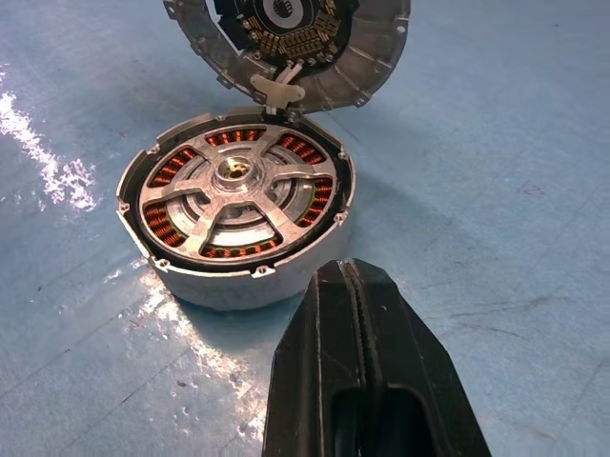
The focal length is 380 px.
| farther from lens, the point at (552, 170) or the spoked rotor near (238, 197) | The point at (552, 170) |
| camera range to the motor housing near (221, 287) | 130 mm |
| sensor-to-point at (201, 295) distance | 136 mm |
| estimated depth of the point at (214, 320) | 151 mm |
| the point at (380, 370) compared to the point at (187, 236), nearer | The point at (380, 370) |
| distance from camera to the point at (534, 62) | 256 mm |
